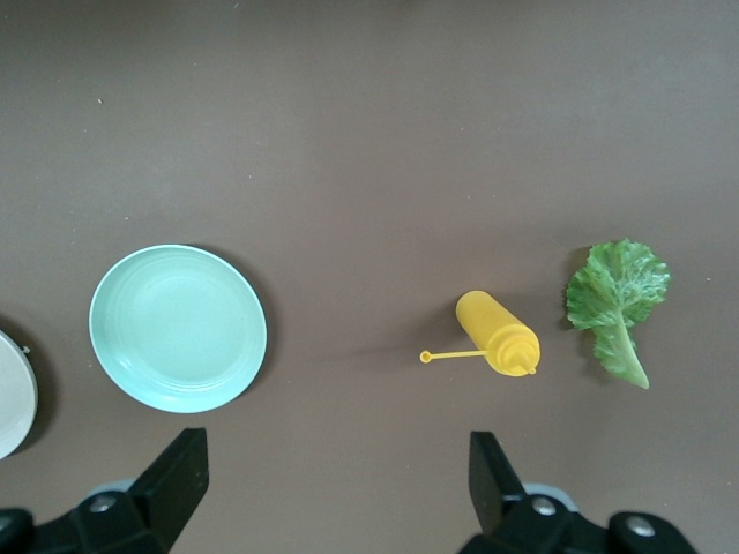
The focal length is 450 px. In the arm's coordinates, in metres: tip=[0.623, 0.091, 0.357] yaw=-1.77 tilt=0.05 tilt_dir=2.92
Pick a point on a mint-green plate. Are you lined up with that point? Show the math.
Mint-green plate: pixel (178, 326)
Spot straight below the gripper: (360, 278)
Offset right in the image ≈ -0.214 m
Offset up in the image ≈ -0.052 m
Image right, in the arm's axes = (cos(yaw), sin(yaw)) = (cos(-1.77), sin(-1.77)) = (-0.198, -0.980)
Image up, in the arm's axes = (-sin(yaw), cos(yaw)) = (0.980, -0.198)
Move = offset right · image right + offset up · image up = -0.214 · (-0.198, -0.980) + (-0.052) · (0.980, -0.198) = (-0.009, 0.220) m
Target = tip + move = (0.623, 0.091) + (-0.009, 0.220) = (0.614, 0.311) m
Length of the move = √((-0.009)² + 0.220²) = 0.220 m
Lined up (within 0.02 m)? 0.220 ≥ 0.02, so no
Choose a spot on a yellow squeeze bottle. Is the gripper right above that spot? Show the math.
Yellow squeeze bottle: pixel (506, 343)
Spot straight below the gripper: (360, 278)
Offset right in the image ≈ 0.127 m
Offset up in the image ≈ -0.034 m
Image right, in the arm's axes = (cos(yaw), sin(yaw)) = (cos(-1.77), sin(-1.77)) = (-0.198, -0.980)
Image up, in the arm's axes = (-sin(yaw), cos(yaw)) = (0.980, -0.198)
Move = offset right · image right + offset up · image up = 0.127 · (-0.198, -0.980) + (-0.034) · (0.980, -0.198) = (-0.058, -0.118) m
Target = tip + move = (0.623, 0.091) + (-0.058, -0.118) = (0.565, -0.027) m
Length of the move = √((-0.058)² + (-0.118)²) = 0.131 m
Lined up (within 0.02 m)? 0.131 ≥ 0.02, so no
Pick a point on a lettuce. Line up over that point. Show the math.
Lettuce: pixel (614, 293)
Spot straight below the gripper: (360, 278)
Offset right in the image ≈ 0.288 m
Offset up in the image ≈ -0.018 m
Image right, in the arm's axes = (cos(yaw), sin(yaw)) = (cos(-1.77), sin(-1.77)) = (-0.198, -0.980)
Image up, in the arm's axes = (-sin(yaw), cos(yaw)) = (0.980, -0.198)
Move = offset right · image right + offset up · image up = 0.288 · (-0.198, -0.980) + (-0.018) · (0.980, -0.198) = (-0.075, -0.279) m
Target = tip + move = (0.623, 0.091) + (-0.075, -0.279) = (0.548, -0.188) m
Length of the move = √((-0.075)² + (-0.279)²) = 0.289 m
Lined up to begin with (within 0.02 m)? 0.289 ≥ 0.02, so no
